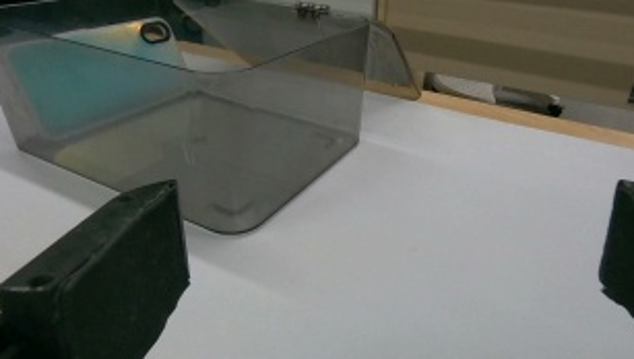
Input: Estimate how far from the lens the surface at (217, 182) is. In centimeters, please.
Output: ~25 cm
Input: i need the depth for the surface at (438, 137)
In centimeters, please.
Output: ~38 cm
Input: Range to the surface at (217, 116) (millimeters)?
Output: ~227 mm
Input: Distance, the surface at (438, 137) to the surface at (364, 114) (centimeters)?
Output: ~8 cm
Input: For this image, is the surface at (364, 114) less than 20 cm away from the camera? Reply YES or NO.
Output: NO
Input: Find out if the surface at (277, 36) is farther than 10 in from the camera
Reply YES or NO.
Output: YES
